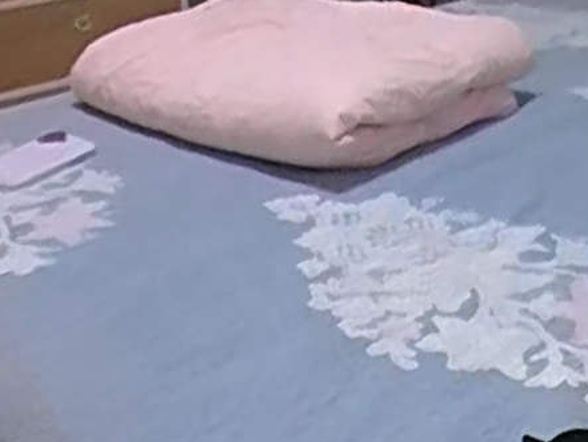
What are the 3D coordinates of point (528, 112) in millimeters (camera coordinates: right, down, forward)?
(305, -141, 1247)

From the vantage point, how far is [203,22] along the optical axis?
124.7 cm

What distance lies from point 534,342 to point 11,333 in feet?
1.458

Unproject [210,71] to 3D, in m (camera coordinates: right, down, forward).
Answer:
(-0.104, -0.186, 1.202)

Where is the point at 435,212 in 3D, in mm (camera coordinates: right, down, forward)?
(149, -8, 1010)

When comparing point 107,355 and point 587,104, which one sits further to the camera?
point 587,104

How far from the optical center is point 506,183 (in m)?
1.069

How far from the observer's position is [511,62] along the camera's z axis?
1.286 meters

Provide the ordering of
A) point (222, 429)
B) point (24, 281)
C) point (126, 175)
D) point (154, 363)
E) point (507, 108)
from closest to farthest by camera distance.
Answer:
1. point (222, 429)
2. point (154, 363)
3. point (24, 281)
4. point (126, 175)
5. point (507, 108)

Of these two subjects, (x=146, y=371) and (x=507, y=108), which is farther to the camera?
(x=507, y=108)

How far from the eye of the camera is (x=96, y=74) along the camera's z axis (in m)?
1.224

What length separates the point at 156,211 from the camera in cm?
99.7

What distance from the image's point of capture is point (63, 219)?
100.5 centimetres

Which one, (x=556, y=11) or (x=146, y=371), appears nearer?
(x=146, y=371)

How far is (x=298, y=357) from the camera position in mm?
770

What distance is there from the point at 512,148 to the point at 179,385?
58.5cm

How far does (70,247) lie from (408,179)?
0.378 meters

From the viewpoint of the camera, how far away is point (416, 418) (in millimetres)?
691

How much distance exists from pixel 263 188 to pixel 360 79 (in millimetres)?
252

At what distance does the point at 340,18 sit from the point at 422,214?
378 millimetres

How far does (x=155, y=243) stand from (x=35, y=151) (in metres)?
0.288

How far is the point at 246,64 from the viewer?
1210 mm

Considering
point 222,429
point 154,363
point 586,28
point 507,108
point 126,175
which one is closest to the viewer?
point 222,429
